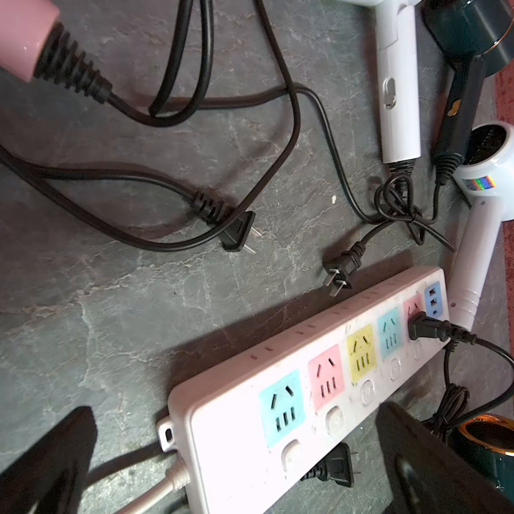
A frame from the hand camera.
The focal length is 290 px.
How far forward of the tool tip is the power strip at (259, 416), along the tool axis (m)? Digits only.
0.048

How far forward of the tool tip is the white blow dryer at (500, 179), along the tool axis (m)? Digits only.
0.279

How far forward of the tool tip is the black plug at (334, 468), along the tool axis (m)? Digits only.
0.068

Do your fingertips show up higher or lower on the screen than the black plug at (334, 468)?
Higher.

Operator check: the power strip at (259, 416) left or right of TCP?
right

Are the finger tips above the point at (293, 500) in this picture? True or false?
True.

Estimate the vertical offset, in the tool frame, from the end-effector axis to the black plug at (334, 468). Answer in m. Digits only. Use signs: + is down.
+0.152

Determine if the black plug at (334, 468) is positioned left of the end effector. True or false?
False.

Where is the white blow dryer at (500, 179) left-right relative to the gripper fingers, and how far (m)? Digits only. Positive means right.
+0.313

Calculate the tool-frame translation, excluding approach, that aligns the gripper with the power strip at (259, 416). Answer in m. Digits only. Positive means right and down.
+0.014, +0.066

